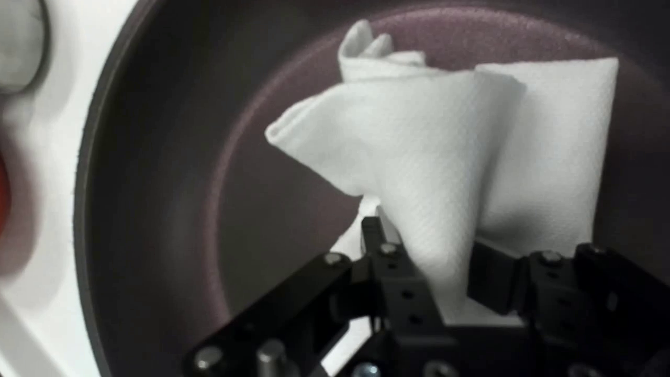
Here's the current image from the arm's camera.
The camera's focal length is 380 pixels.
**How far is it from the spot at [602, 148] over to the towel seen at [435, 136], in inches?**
2.5 inches

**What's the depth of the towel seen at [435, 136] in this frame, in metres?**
0.124 metres

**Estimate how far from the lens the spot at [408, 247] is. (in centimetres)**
13.0 centimetres

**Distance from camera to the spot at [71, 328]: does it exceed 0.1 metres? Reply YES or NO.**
YES

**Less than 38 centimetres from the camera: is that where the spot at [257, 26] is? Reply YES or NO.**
YES

